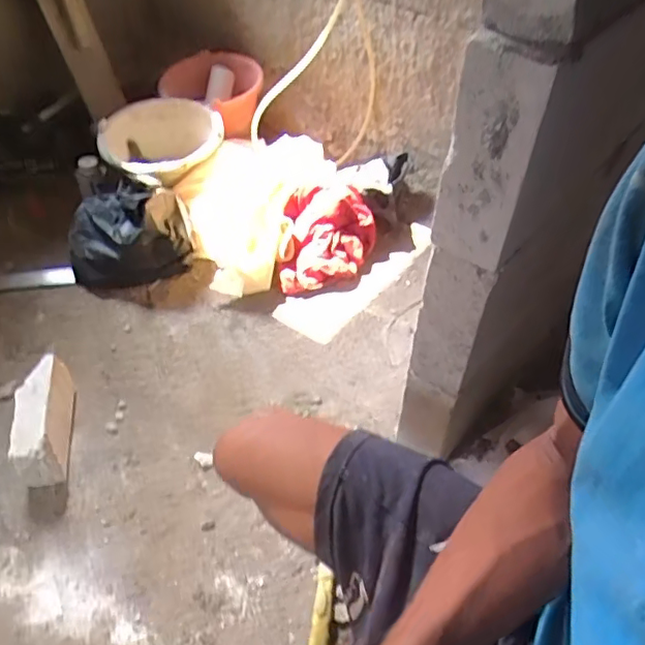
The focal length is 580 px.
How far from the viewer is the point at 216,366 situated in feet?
3.36

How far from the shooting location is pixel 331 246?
1140 mm

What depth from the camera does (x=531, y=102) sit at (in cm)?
43.5

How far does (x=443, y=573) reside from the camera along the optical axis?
36.5cm

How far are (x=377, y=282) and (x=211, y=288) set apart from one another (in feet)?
1.08

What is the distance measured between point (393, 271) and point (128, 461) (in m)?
0.62

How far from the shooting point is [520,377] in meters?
0.94

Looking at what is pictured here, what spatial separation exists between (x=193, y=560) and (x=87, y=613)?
5.61 inches

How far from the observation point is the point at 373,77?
4.266ft

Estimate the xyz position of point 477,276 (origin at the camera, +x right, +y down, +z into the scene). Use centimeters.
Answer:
(15.5, -4.6, 58.1)

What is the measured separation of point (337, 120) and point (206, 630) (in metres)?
1.20

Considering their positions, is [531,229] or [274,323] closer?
[531,229]

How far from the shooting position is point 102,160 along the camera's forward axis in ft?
4.19

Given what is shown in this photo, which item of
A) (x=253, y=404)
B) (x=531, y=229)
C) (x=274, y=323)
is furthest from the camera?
(x=274, y=323)

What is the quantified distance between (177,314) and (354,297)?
13.51 inches

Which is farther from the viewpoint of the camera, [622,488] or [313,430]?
[313,430]

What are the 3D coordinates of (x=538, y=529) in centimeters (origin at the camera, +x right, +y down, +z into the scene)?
(13.9, 13.4, 37.4)

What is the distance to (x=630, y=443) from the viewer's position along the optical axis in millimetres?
258

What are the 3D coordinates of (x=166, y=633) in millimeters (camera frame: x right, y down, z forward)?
(-195, 389, 726)

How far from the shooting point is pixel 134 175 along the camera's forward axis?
1.17 meters

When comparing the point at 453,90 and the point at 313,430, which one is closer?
the point at 313,430

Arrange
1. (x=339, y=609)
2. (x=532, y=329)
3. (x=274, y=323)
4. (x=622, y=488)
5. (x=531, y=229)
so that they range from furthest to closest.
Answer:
1. (x=274, y=323)
2. (x=532, y=329)
3. (x=339, y=609)
4. (x=531, y=229)
5. (x=622, y=488)

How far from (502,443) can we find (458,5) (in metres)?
0.82
